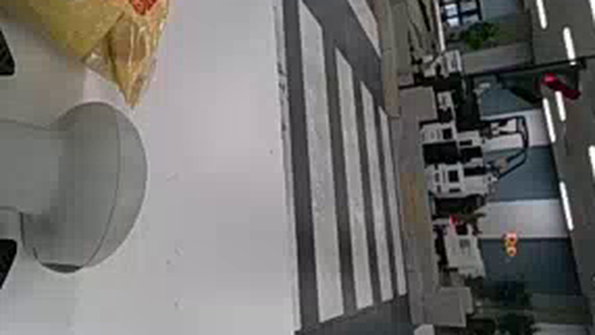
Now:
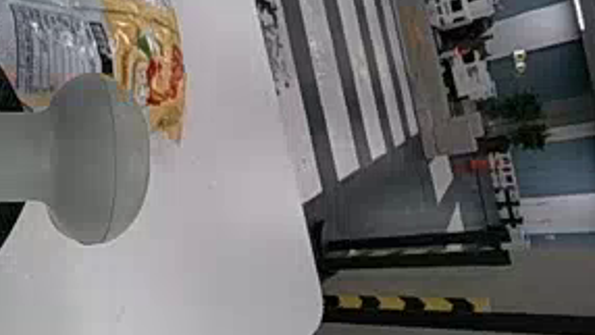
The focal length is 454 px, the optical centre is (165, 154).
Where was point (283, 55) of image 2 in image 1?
[287, 176]
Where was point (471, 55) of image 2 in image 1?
[464, 228]
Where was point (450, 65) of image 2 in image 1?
[442, 233]
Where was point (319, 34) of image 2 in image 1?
[321, 165]
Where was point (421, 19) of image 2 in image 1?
[419, 182]
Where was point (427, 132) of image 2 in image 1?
[416, 295]
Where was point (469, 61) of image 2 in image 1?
[461, 233]
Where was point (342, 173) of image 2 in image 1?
[324, 315]
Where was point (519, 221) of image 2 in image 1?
out of view
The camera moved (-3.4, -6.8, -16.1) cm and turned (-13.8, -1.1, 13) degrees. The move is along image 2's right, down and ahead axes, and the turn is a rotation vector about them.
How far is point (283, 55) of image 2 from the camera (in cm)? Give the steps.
Match in image 1: (287, 176)
Lens distortion: small
Corrected for the turn = (287, 176) rotated by (13.8, 1.1, -13) degrees = (289, 36)
Parallax in y = 36 - 55 = -19 px
Pixels from centre = 36 - 154 = -118 px
Depth = (focal length * move down - pixels from centre * move ahead) / parallax = (454 * (-6.8) - (-118) * (-16.1)) / (-19) = (-3087.2 - 1899.8) / (-19) = -4987 / (-19) = 262.5 cm
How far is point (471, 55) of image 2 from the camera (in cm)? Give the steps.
Match in image 1: (464, 228)
Lens distortion: small
Corrected for the turn = (464, 228) rotated by (13.8, 1.1, -13) degrees = (476, 47)
Parallax in y = 47 - 55 = -8 px, too small to triangulate
Estimated depth ≈ 785.9 cm
